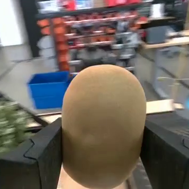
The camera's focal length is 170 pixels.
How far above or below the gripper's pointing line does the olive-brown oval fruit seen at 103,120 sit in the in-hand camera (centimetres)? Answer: 1.6 cm up
